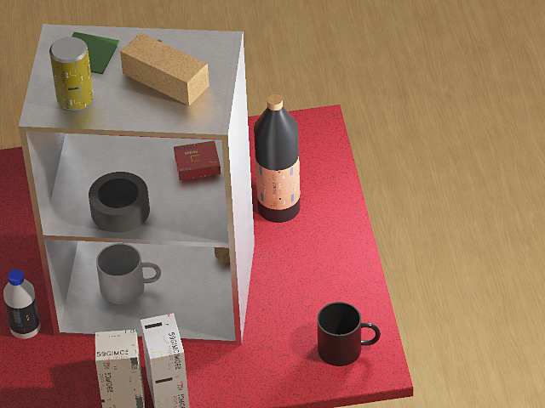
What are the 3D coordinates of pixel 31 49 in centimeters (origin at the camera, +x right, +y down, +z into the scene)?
(-66.2, -42.4, 561.8)

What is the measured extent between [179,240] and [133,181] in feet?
0.474

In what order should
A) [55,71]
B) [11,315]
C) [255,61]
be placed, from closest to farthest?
[55,71], [11,315], [255,61]

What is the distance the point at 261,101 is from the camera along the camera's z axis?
5.454 meters

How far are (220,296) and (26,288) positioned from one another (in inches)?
15.28

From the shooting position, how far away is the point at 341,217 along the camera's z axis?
13.794ft

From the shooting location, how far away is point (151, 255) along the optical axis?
4.133 m

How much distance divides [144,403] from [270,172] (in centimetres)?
54.6

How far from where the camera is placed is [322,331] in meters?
3.889

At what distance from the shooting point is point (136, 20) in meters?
5.685

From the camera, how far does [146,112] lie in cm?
359.9

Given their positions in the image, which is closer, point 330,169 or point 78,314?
point 78,314

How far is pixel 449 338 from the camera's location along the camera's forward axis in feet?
16.037

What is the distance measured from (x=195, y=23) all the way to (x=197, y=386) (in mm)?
1948

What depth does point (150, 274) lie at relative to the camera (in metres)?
4.100

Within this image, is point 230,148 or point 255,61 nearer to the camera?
point 230,148

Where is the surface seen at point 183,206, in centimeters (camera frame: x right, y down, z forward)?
(-16.6, 0.4, 383.4)
